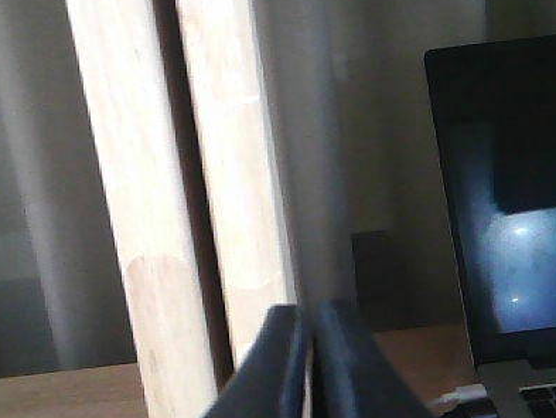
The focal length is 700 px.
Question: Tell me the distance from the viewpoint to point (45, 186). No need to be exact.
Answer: about 564 mm

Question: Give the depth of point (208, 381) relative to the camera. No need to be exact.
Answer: about 201 mm

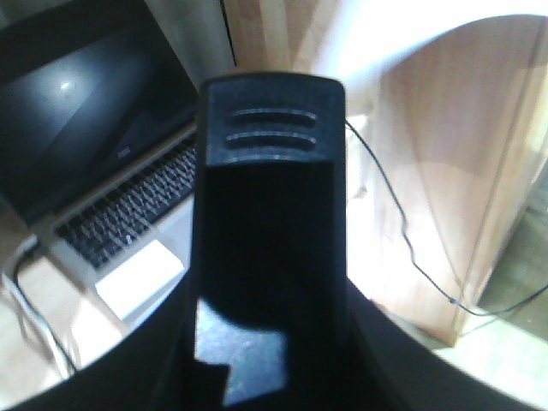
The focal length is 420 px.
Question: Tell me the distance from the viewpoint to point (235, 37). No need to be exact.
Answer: about 795 mm

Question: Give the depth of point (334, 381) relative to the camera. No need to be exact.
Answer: about 87 mm

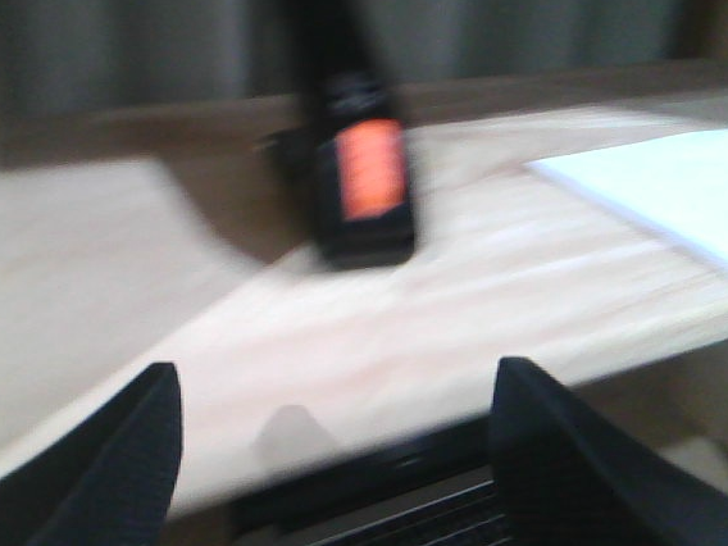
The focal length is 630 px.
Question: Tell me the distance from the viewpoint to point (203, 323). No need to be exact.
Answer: about 210 mm

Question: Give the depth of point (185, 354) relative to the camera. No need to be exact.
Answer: about 197 mm

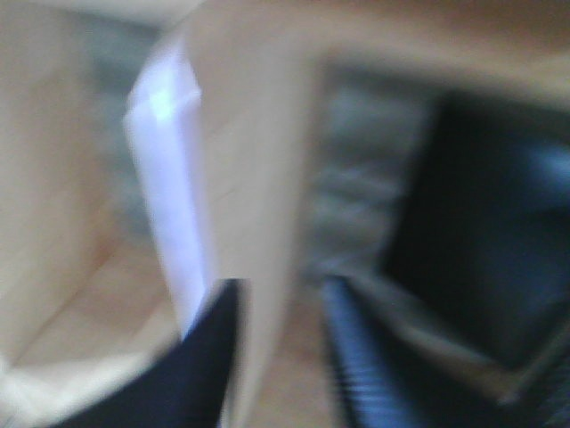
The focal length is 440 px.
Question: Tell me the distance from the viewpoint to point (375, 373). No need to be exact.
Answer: about 98 mm

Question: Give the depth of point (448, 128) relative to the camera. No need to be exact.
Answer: about 525 mm

